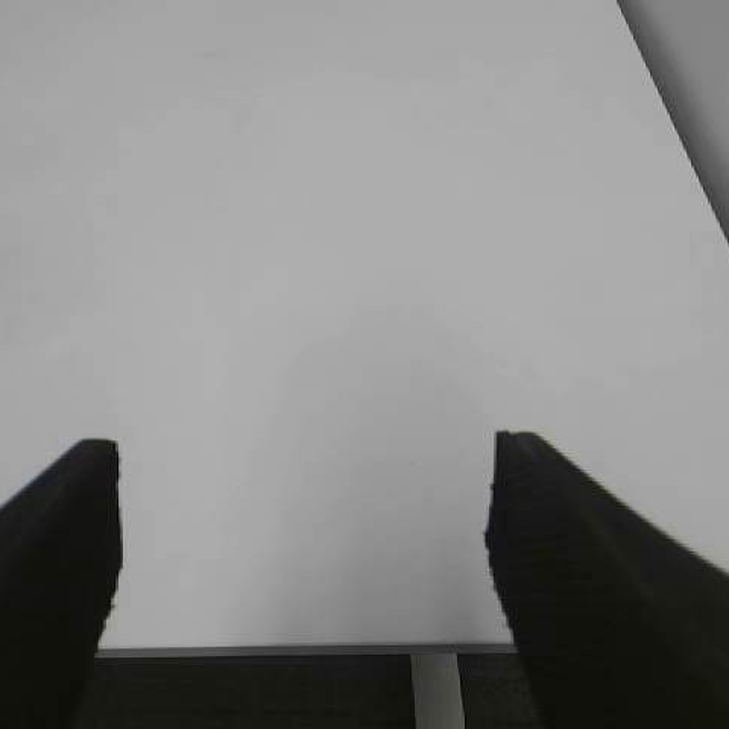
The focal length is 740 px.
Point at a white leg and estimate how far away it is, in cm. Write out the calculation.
Location: (435, 691)
Edge pixels: (414, 693), (461, 689)
Size in pixels = sqrt((461 - 414)**2 + (693 - 689)**2) = 47 px
Physical size ~ 7.5 cm
Depth = focal length * physical size / size in pixels = 740 * 7.5 / 47 = 118.1 cm
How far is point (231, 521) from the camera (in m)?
0.363
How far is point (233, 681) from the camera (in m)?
1.118
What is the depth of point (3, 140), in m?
0.522
